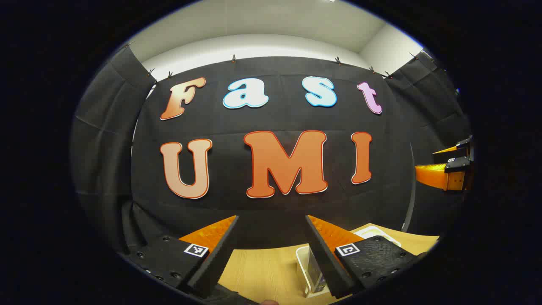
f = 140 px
the spot at (192,172) depth (centimetres): 55.3
the spot at (188,92) depth (centimetres): 57.8
the spot at (211,65) depth (centimetres): 59.7
the spot at (246,248) depth (centimetres): 54.7
the spot at (235,121) depth (centimetres): 57.6
the spot at (217,239) depth (centimetres): 8.4
